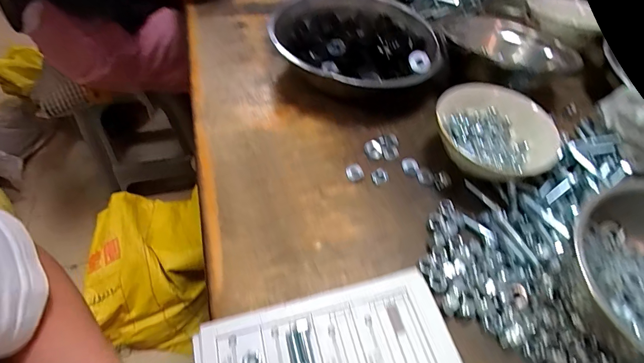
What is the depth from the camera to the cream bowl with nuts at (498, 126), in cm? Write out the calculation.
Edges: (439, 133), (559, 134)
Real size across the line of sight ~ 15.4 cm
Size in pixels = sqrt((559 - 439)**2 + (134 - 133)**2) = 120 px
Focal length ~ 360 px
Depth = focal length * real size / size in pixels = 360 * 15.4 / 120 = 46.2 cm
